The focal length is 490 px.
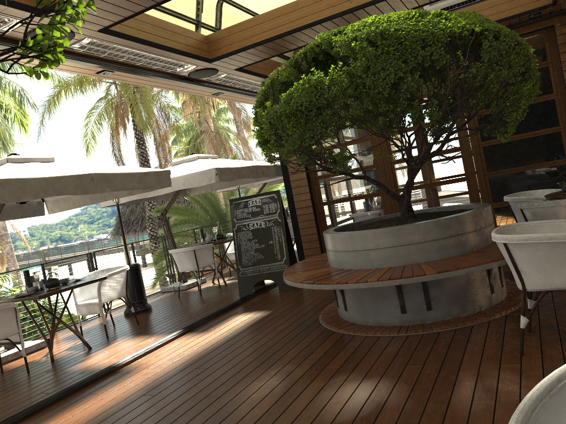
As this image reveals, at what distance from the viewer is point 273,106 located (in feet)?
12.9

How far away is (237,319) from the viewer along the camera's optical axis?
5.56m

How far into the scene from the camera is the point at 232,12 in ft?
20.9

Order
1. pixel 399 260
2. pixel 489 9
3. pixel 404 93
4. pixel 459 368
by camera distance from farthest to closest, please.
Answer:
pixel 489 9 > pixel 399 260 > pixel 404 93 > pixel 459 368

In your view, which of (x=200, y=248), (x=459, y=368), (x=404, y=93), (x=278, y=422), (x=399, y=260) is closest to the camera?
(x=278, y=422)

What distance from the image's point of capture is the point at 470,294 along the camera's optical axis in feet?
13.4

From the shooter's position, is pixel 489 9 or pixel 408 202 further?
pixel 489 9

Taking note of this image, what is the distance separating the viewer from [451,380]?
2.94 metres

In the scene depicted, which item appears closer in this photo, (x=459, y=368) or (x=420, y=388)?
(x=420, y=388)

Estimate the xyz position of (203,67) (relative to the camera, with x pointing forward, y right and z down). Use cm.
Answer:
(586, -95, -162)

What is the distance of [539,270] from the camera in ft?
9.76

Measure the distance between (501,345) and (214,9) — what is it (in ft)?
16.0

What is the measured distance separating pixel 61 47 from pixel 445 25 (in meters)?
3.20

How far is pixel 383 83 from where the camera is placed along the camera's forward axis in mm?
3405

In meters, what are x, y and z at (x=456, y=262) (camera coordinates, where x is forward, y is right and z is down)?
(3.78, 1.34, 0.46)

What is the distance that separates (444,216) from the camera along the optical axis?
4466 mm

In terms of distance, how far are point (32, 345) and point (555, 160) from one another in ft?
23.5

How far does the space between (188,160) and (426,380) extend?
6.08 metres

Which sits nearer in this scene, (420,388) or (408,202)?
(420,388)

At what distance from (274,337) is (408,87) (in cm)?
255

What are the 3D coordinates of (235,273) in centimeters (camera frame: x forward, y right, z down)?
(947, -91, 137)

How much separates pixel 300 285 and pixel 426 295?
1049 mm

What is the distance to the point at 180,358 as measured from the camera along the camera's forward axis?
14.7 feet
